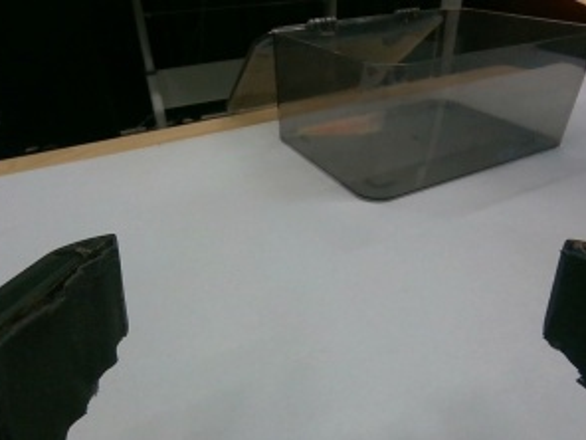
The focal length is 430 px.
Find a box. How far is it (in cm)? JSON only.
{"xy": [430, 110], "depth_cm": 29.5}
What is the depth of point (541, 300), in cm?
23.3
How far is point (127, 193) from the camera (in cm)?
34.8
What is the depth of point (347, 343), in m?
0.213
